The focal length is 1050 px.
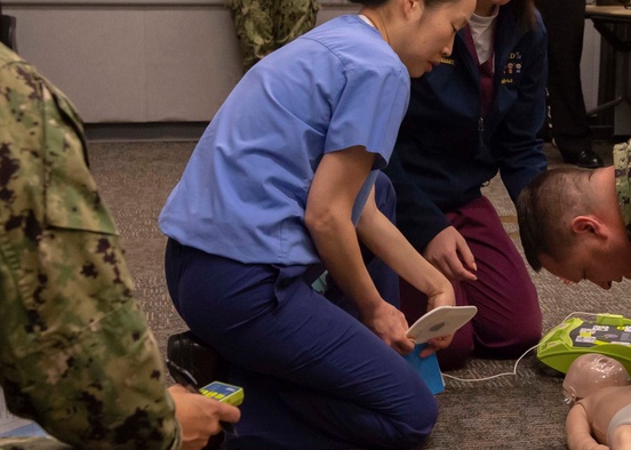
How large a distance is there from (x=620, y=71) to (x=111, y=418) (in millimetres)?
5437

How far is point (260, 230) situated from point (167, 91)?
14.7 ft

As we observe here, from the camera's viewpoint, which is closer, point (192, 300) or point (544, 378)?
point (192, 300)

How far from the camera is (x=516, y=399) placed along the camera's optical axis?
2.31 metres

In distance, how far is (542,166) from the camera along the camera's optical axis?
2722 millimetres

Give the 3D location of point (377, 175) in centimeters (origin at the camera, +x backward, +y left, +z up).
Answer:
(-232, -14, 11)

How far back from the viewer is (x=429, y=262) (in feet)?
7.89

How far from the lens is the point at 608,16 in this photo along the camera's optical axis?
16.8 ft

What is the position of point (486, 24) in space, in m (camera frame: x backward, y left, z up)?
(-2.61, -0.43, 0.50)

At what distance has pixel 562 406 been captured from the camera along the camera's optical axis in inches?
88.6

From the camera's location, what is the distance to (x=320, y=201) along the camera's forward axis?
1.89 m

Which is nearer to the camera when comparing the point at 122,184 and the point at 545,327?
the point at 545,327

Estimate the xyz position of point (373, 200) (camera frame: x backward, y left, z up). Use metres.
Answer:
(-2.17, -0.12, 0.05)

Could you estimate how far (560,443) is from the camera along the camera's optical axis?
80.7 inches

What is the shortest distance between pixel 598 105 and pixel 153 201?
3.00m

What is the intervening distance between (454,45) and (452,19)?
1.62 ft

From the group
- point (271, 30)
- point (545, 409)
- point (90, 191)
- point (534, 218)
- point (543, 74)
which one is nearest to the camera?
point (90, 191)

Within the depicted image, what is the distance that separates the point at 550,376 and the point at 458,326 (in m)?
0.43

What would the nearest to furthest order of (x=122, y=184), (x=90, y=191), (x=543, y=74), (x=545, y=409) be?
1. (x=90, y=191)
2. (x=545, y=409)
3. (x=543, y=74)
4. (x=122, y=184)

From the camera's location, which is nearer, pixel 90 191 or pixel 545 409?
pixel 90 191

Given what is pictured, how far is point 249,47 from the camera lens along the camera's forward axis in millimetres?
5929

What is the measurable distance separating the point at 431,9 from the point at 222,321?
2.35ft

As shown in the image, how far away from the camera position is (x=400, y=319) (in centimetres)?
213
